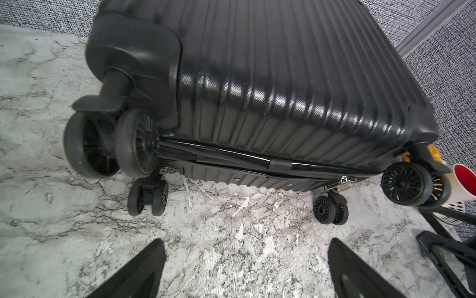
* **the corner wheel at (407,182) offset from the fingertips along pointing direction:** 102 mm
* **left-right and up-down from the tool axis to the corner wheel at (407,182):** 199 mm right and 33 mm down
